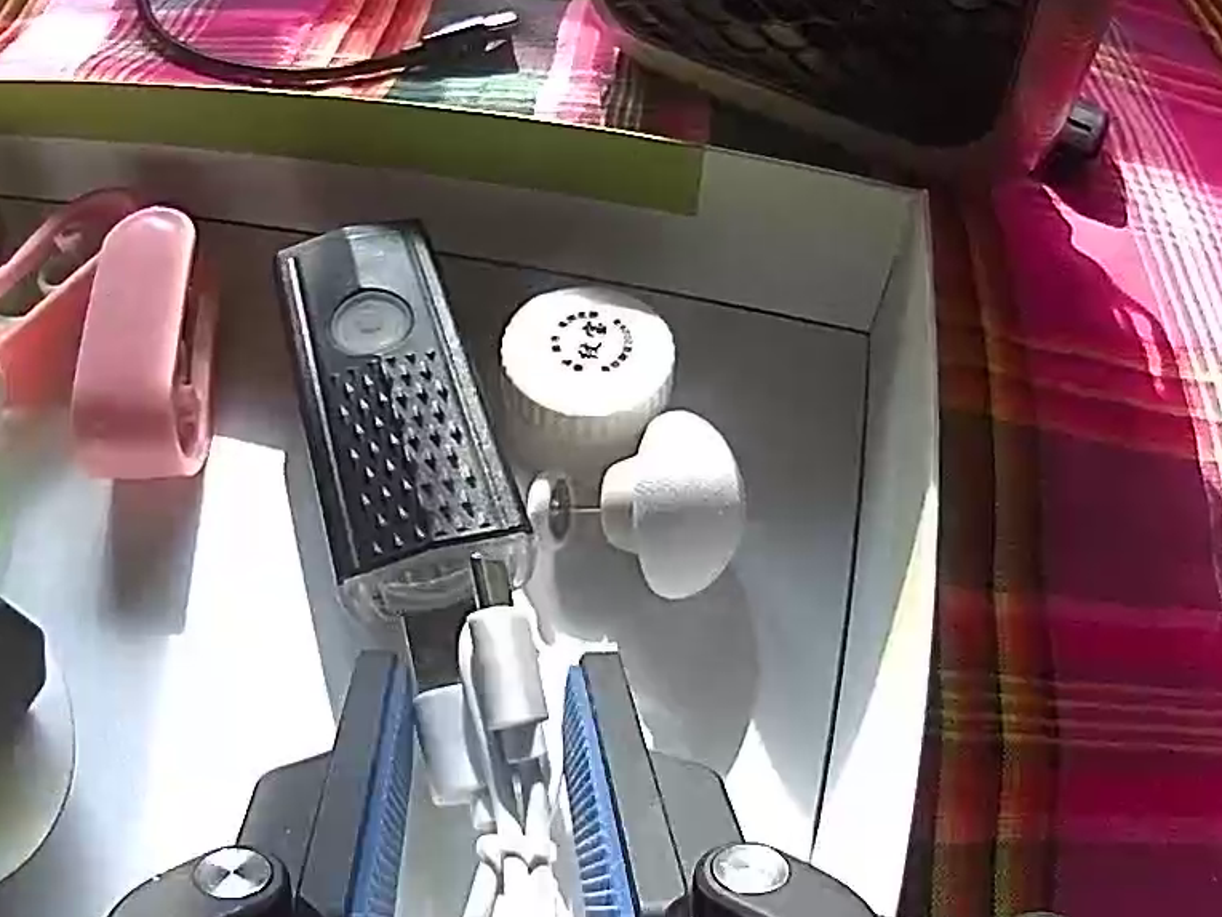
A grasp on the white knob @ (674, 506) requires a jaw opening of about 0.02 metres.
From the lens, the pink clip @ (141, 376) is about 0.15 metres away.
